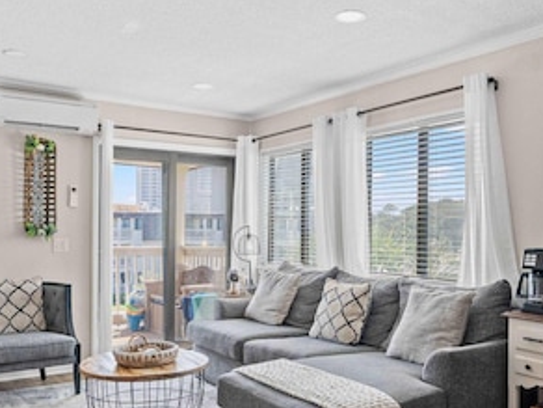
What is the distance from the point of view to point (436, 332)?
3462 mm

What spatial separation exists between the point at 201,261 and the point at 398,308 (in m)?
2.74

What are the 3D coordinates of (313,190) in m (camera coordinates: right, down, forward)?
(0.39, -0.12, 5.45)

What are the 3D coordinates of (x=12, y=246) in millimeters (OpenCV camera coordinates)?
(-2256, 378, 4999)

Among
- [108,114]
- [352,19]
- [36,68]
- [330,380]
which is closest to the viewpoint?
[330,380]

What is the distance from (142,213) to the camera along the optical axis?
5930 millimetres

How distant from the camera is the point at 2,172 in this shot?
16.4 feet

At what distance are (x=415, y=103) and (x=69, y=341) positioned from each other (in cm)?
323

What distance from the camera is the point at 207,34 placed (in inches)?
149

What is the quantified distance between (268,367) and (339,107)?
2803 millimetres

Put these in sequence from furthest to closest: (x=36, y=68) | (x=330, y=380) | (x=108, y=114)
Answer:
(x=108, y=114), (x=36, y=68), (x=330, y=380)

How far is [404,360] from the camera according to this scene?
140 inches

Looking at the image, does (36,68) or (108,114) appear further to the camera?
(108,114)

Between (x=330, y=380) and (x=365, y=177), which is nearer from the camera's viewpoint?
(x=330, y=380)

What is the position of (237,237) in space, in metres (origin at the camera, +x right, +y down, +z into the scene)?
(-0.38, 0.37, 6.26)

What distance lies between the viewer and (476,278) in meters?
3.81

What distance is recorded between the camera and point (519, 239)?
3.68 metres

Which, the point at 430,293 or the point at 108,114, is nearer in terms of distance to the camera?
the point at 430,293

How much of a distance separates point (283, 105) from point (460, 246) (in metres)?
2.51

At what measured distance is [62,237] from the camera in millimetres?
5249

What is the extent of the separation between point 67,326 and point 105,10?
8.39 ft

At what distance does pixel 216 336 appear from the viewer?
4541 mm

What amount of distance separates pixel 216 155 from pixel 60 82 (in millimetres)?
1855
